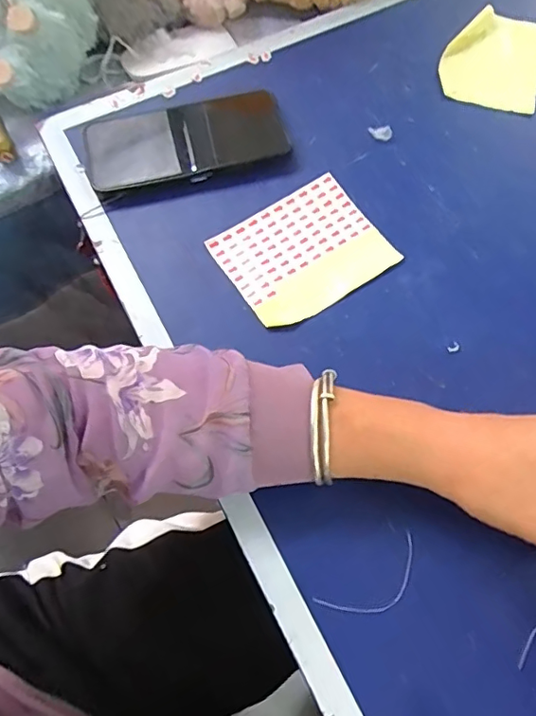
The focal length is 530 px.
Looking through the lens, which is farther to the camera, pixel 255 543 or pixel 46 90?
pixel 46 90

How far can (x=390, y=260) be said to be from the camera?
1.330 feet

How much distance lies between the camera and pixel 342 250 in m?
0.415

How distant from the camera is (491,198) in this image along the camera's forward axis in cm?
42.8

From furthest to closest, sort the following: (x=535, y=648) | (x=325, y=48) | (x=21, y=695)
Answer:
(x=325, y=48) → (x=21, y=695) → (x=535, y=648)

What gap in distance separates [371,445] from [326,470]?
0.033 meters

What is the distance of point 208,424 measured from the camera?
297 millimetres

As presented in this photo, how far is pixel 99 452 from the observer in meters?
0.304

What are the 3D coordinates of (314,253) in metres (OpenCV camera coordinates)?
(0.038, -0.082, 0.414)

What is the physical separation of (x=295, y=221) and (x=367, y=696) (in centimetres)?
33.0

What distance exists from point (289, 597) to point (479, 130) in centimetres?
41.6

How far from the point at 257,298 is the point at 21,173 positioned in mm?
255

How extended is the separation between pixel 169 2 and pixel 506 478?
0.530 metres

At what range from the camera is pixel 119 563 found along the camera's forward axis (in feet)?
1.441

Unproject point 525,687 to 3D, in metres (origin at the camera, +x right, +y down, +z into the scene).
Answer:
(0.147, 0.188, 0.293)

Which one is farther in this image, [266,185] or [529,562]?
[266,185]

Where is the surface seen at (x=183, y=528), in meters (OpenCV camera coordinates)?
(-0.069, 0.143, 0.450)

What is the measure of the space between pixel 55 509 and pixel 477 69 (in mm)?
505

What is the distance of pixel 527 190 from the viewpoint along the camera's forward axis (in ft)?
1.401

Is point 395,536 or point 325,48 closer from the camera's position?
point 395,536

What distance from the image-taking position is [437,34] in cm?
48.6

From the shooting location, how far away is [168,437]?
11.74 inches

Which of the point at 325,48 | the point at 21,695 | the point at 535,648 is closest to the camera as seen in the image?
the point at 535,648
